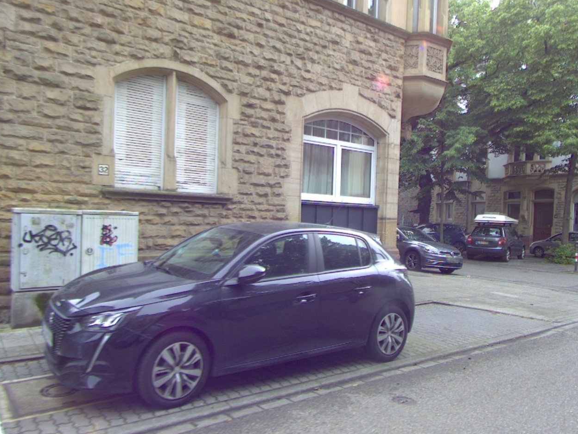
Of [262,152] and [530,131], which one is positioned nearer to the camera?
[262,152]

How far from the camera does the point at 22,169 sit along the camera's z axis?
224 inches

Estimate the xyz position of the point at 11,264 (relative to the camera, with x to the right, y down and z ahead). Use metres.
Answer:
(-3.33, 0.55, 5.31)

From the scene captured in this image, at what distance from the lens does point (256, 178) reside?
797cm

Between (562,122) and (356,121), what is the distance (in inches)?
464

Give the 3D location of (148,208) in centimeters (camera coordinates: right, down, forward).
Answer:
(-211, -12, 674)

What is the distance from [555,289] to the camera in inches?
438

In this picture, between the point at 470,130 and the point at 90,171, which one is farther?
the point at 470,130

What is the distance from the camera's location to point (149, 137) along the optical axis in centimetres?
695

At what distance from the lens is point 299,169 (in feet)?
30.8

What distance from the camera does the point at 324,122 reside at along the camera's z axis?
985 centimetres

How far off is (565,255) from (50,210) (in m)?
19.6

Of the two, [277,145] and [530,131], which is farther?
[530,131]

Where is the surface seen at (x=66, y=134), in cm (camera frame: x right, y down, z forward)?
(-302, -108, 608)

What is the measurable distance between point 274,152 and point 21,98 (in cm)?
404

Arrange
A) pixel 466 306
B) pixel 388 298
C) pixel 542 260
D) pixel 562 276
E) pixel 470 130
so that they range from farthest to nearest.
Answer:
pixel 470 130 > pixel 542 260 > pixel 562 276 > pixel 466 306 > pixel 388 298

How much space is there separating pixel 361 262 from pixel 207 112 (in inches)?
156

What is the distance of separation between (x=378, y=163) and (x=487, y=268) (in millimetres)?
7707

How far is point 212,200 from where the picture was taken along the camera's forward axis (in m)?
7.44

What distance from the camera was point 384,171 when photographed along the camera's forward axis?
33.1 ft

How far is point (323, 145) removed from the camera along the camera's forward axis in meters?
9.84

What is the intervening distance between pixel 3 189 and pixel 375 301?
475 cm

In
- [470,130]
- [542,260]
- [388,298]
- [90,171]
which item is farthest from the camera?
[470,130]
